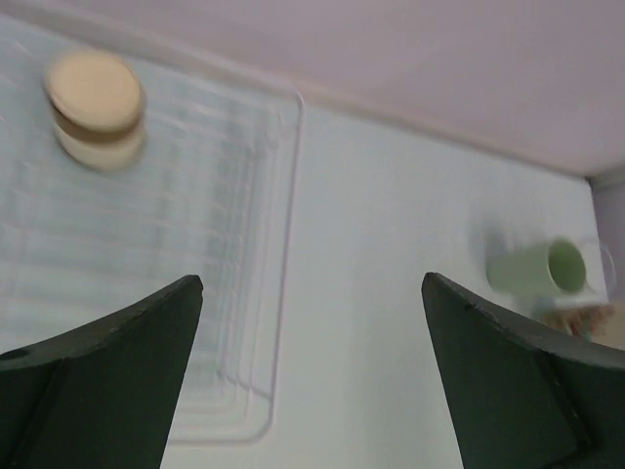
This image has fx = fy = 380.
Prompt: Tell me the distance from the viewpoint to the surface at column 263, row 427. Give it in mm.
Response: 388 mm.

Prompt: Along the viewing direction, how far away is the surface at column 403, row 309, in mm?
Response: 492 mm.

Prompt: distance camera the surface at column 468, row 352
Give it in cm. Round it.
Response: 11 cm.

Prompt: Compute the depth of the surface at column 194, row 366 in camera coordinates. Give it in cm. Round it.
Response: 37 cm.

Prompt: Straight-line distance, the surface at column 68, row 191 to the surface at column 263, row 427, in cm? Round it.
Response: 30 cm.

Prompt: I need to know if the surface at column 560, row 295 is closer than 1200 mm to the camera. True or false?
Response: True.

